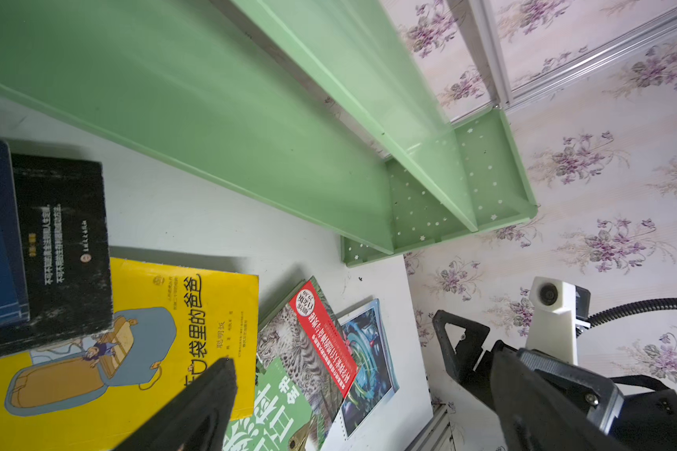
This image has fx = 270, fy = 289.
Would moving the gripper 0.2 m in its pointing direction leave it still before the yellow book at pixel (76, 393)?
No.

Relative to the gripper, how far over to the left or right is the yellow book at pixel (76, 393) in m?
Left 0.232 m.

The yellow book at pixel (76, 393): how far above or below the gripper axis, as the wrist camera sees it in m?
Down 0.123 m.

